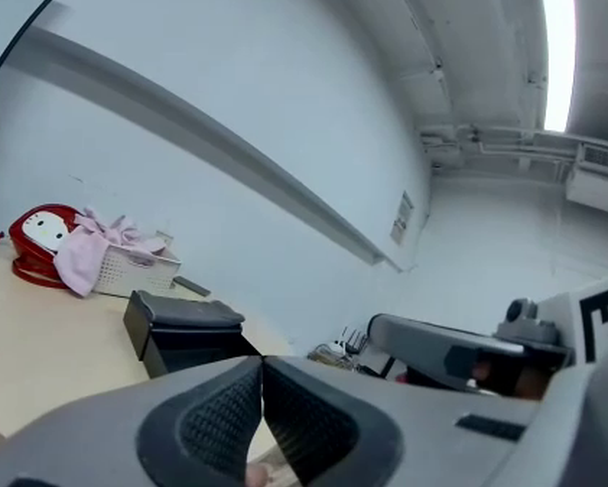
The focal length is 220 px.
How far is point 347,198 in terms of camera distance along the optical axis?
1.634 meters

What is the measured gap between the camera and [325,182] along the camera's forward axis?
4.692ft

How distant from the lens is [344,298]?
2181 mm

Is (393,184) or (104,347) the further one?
(393,184)

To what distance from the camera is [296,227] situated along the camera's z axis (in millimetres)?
1524

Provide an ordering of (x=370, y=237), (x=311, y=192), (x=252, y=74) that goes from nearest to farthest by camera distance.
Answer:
(x=252, y=74) → (x=311, y=192) → (x=370, y=237)

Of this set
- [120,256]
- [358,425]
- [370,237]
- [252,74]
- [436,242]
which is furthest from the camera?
[436,242]

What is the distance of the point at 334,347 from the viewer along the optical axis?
2.008 meters

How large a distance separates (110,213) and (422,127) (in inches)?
117.42

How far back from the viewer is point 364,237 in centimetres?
195.3

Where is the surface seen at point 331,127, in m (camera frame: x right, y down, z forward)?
(0.201, -0.761, 1.369)

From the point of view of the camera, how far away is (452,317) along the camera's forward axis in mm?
2359

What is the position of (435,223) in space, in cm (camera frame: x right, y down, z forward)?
(180.2, -27.4, 286.6)

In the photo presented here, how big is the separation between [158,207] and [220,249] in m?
0.411

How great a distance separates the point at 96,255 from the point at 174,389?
0.510m

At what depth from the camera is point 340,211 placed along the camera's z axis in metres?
1.600

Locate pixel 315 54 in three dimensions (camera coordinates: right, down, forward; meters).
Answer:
(0.126, -1.198, 1.153)

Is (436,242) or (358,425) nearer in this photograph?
(358,425)

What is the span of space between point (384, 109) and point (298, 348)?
2.292 m

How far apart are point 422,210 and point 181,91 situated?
9.835 ft

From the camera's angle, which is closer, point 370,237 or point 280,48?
point 280,48

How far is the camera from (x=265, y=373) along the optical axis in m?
0.099

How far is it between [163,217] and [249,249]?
21.18 inches
